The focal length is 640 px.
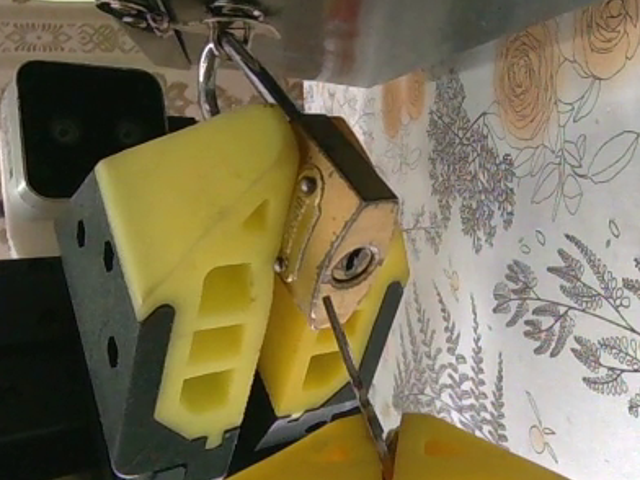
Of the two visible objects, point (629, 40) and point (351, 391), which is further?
point (351, 391)

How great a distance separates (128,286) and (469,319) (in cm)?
14.5

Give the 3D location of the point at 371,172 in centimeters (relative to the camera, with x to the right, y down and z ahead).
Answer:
(0.9, -1.1, 10.6)

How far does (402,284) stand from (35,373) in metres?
0.085

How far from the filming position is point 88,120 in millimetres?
188

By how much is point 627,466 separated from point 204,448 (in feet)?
0.298

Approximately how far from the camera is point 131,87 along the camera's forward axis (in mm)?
197

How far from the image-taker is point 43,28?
705 millimetres

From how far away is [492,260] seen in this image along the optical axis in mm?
203

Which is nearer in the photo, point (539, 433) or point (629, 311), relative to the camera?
point (629, 311)

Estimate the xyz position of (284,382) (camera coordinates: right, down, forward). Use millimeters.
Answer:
(-7, 30, 137)

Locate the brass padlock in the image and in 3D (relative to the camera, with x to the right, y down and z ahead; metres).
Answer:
(340, 234), at (0.003, -0.001, 0.104)

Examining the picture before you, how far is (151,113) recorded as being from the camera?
200 millimetres

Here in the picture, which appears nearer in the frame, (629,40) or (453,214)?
(629,40)

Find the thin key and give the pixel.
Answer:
[353,368]

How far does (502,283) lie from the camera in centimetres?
19.7

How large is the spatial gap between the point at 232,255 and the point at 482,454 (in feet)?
0.179

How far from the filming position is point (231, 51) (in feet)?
0.446

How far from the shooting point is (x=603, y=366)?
0.143m
